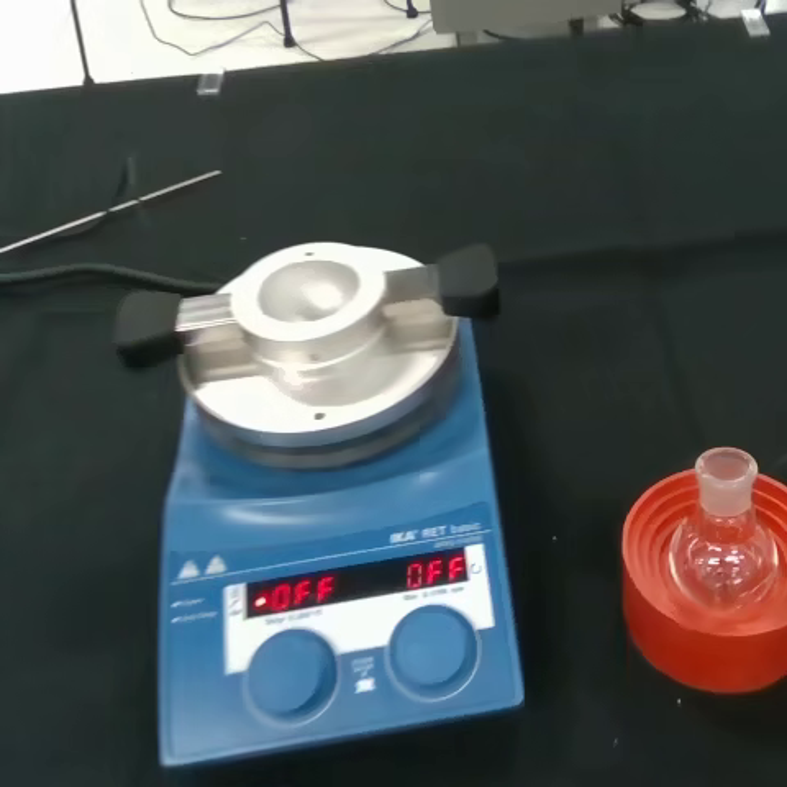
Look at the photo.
(1) Could you tell me whether the bulb at (723, 553) would fit into a gap 5 cm wide? Yes or no?
Solution: Yes
(2) How long is the bulb at (723, 553) at its longest point (cm)?
Solution: 7.5 cm
(3) How far back from the lens is the bulb at (723, 553) (cm)?
Solution: 45.3 cm
(4) For the log: distance between the red ribbed stand at (738, 651) and the bulb at (723, 553) (cm)?
Solution: 4.3 cm
(5) Where along the depth axis is the red ribbed stand at (738, 651), counting from the camera (cm)?
Solution: 43.8 cm
